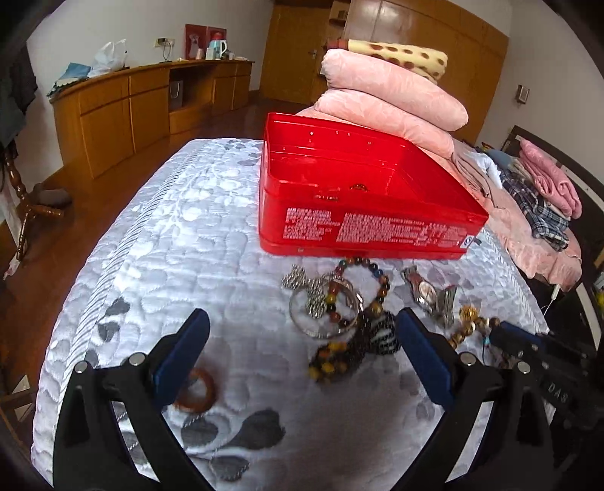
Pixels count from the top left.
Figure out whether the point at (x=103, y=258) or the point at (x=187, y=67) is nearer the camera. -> the point at (x=103, y=258)
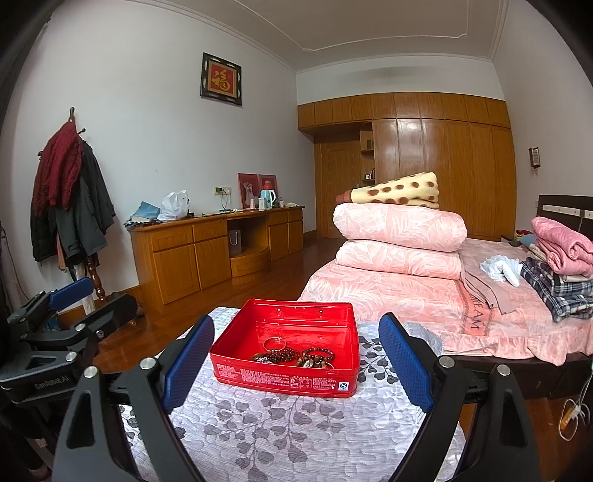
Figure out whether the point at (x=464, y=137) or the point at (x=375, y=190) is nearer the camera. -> the point at (x=375, y=190)
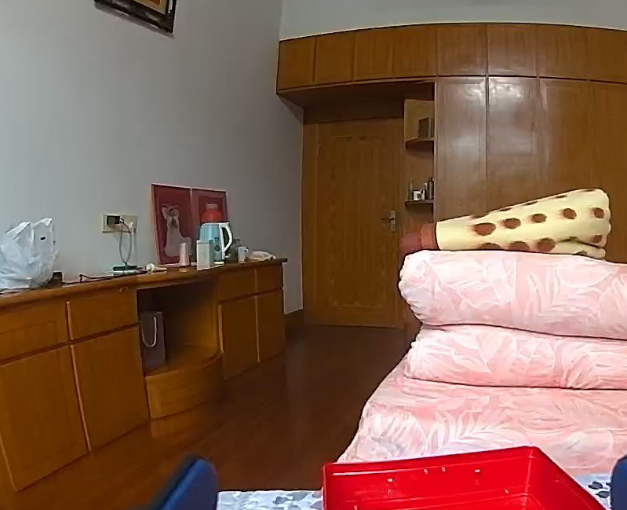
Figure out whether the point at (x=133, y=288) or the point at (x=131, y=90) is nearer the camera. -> the point at (x=133, y=288)
